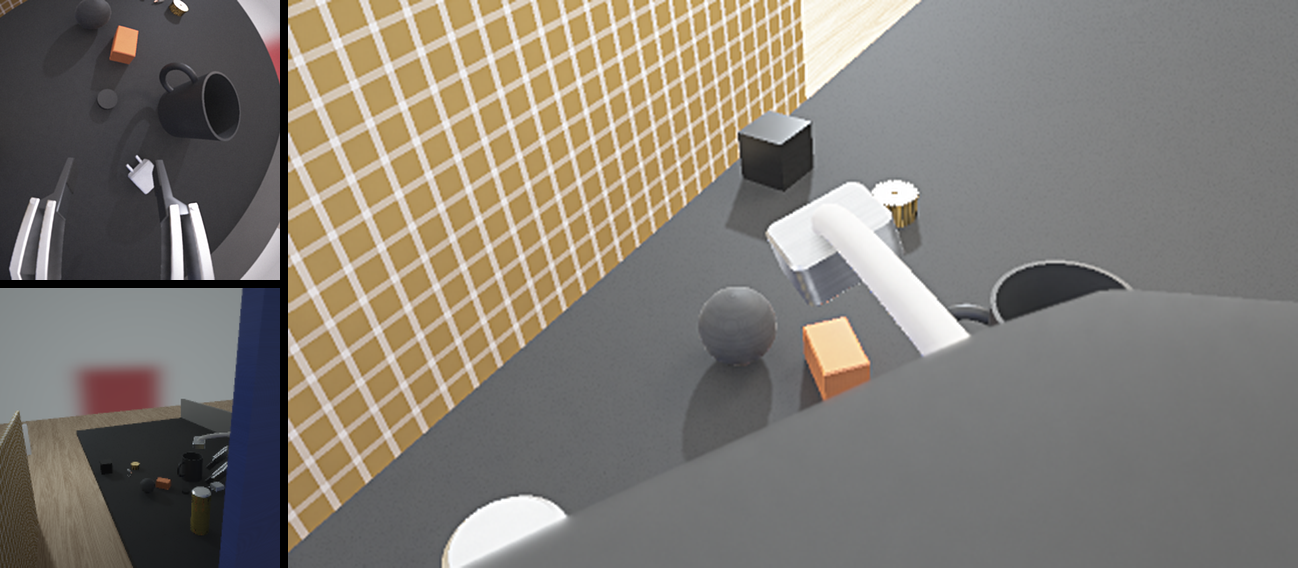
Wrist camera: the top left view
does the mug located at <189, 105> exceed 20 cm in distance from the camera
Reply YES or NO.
NO
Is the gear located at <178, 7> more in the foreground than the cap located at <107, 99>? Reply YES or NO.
NO
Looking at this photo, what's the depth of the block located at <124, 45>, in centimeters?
17.3 cm
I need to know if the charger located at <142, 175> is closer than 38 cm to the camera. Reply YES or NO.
YES
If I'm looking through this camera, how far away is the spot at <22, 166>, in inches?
6.1 in
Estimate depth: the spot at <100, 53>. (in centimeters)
18.9 cm
